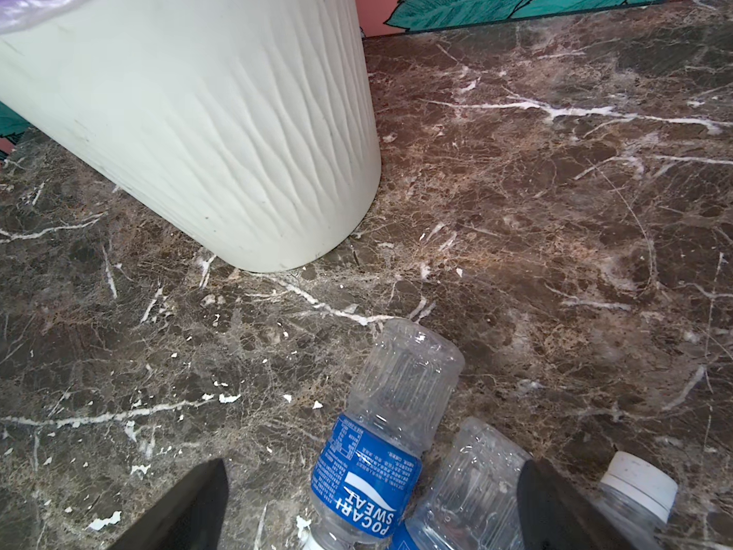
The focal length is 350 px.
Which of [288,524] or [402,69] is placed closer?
[288,524]

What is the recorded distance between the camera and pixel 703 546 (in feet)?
0.663

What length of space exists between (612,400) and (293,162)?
276 mm

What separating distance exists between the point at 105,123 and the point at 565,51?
17.37 inches

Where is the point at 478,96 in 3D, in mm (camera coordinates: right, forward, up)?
(126, 393, 186)

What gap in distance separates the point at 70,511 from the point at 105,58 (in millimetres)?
352

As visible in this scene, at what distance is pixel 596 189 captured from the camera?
1.028ft

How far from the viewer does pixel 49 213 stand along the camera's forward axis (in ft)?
1.626

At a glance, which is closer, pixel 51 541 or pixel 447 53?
pixel 51 541

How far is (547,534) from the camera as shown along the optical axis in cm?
7.6

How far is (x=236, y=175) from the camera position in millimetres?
233

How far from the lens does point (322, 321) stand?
32.4 centimetres

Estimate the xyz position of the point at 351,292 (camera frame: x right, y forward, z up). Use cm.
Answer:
(-1.4, 32.9, -1.7)

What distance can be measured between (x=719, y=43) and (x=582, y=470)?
1.341 feet

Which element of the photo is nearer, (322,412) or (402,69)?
(322,412)

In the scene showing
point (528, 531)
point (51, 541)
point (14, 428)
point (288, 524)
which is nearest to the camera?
point (528, 531)

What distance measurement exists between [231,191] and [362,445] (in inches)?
7.04

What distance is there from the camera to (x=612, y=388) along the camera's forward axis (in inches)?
9.71

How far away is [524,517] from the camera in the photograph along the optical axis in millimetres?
87

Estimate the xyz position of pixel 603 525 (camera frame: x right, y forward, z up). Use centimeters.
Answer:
(4.6, 6.6, -4.5)

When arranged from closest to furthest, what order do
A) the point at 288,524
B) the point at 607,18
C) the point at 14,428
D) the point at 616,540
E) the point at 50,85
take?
the point at 616,540 → the point at 50,85 → the point at 288,524 → the point at 14,428 → the point at 607,18

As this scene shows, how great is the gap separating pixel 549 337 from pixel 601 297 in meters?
0.052

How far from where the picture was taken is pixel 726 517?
0.205 metres
